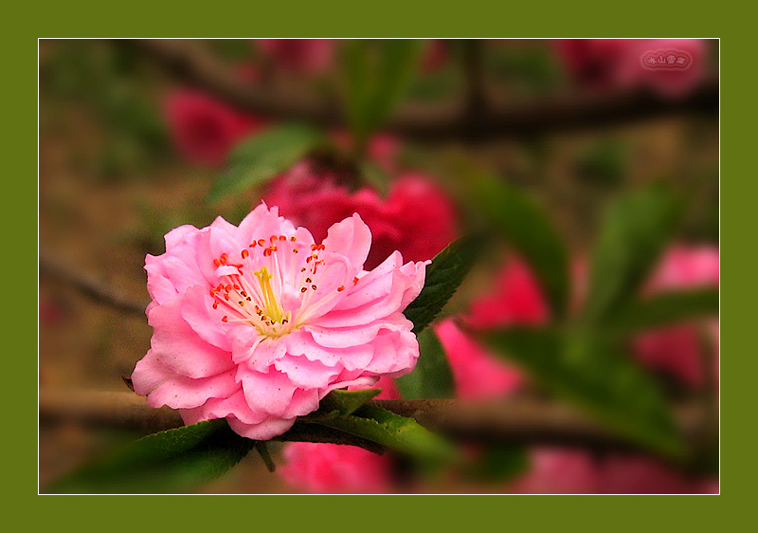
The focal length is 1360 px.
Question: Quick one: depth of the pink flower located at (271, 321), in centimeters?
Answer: Roughly 20.5 cm.

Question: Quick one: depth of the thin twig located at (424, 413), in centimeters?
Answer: Roughly 21.6 cm.

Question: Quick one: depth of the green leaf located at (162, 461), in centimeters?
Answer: Roughly 20.6 cm.

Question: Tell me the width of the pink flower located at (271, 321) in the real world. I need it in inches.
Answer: Roughly 1.6 in.

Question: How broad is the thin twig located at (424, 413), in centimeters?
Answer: Roughly 0.7 cm.

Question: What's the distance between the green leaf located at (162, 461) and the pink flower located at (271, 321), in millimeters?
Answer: Roughly 27 mm.

